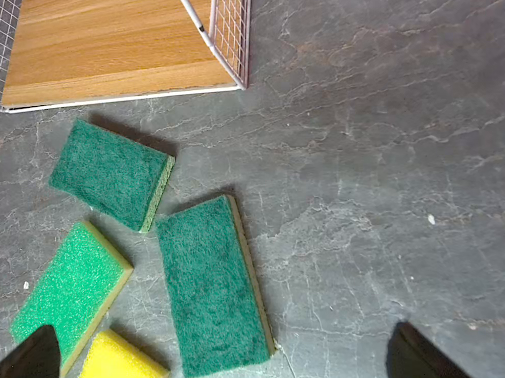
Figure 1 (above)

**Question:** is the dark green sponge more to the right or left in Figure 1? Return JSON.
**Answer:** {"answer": "left"}

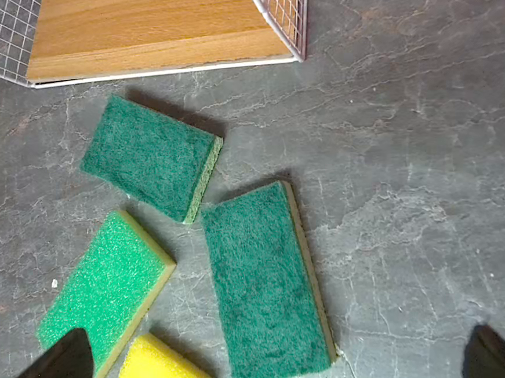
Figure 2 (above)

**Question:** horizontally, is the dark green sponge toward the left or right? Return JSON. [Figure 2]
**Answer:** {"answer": "left"}

